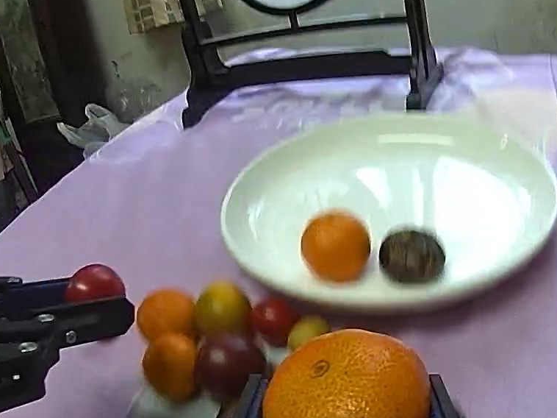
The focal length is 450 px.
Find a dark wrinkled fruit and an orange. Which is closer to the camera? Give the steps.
Dark wrinkled fruit: pixel (411, 254), depth ≈ 27.7 cm
Orange: pixel (345, 403), depth ≈ 9.2 cm
Depths: 9.2 < 27.7
Closer to the camera: orange
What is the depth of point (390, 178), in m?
0.385
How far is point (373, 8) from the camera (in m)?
1.051
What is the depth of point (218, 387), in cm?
22.8
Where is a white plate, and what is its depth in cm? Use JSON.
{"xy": [455, 177], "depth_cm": 37.0}
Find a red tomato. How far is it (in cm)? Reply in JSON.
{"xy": [96, 280], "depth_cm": 18.6}
